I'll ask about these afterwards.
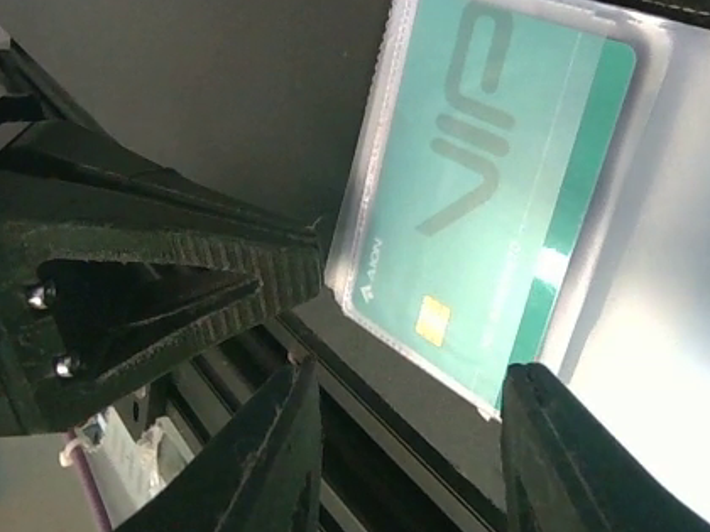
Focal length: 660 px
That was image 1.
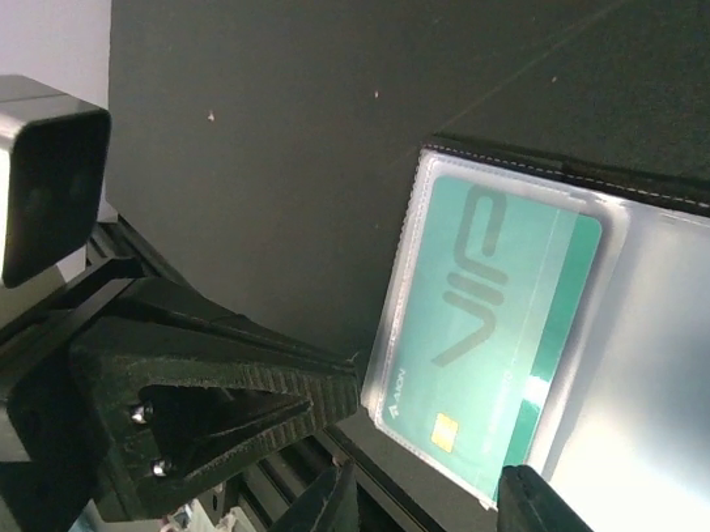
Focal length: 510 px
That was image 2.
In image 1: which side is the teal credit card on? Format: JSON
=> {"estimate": "right"}
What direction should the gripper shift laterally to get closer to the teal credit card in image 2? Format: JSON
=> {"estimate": "right"}
